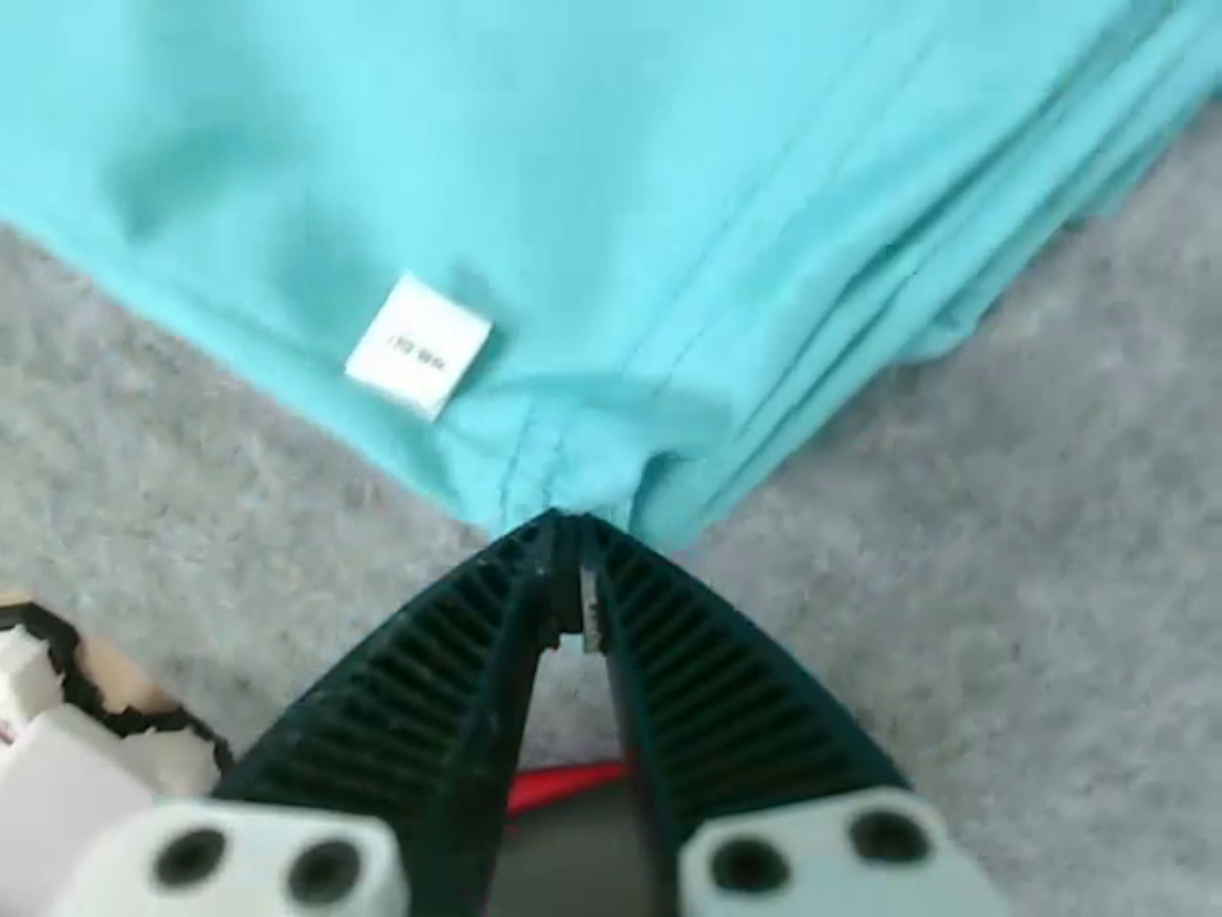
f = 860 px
Prompt: What does the small white label at column 417, row 344 measure across?
Response: roughly 1.9 cm

Prompt: Give me the range from the camera to the cloth at column 631, row 172.
Response: roughly 13.3 cm

